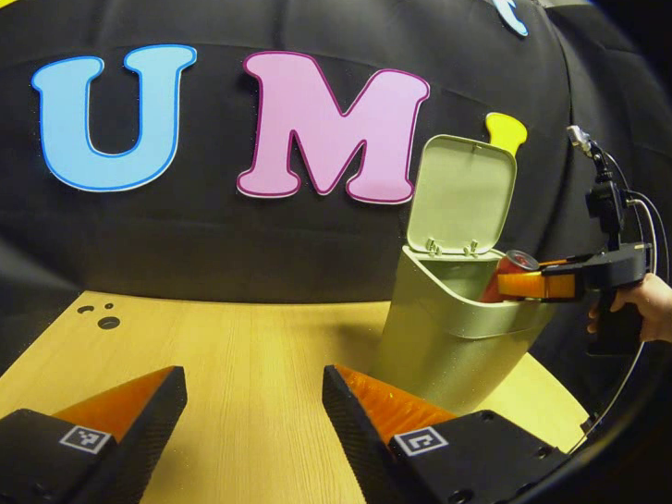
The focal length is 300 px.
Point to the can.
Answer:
(513, 268)

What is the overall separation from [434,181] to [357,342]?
0.388 m

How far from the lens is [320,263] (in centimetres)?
61.9

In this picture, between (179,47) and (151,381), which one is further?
(179,47)

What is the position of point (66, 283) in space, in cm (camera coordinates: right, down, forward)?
(-61.8, 9.7, 47.4)

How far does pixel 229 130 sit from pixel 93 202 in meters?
0.297

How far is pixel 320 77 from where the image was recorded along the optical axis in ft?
1.379

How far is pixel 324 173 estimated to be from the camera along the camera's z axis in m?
0.510

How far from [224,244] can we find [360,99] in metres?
0.401

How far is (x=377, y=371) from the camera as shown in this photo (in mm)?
475

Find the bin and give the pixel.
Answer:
(444, 342)

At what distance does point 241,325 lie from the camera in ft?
1.928

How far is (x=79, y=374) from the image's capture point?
32.4 centimetres

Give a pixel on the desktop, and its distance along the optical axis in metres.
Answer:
[231, 342], 0.532 metres

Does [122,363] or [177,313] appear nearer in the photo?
[122,363]

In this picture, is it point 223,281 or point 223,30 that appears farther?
point 223,281

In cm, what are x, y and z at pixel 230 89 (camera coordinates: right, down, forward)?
(-15.1, -29.9, 38.6)

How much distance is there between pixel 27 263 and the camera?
0.388 m

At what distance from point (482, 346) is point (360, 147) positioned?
409mm

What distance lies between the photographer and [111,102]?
317 millimetres
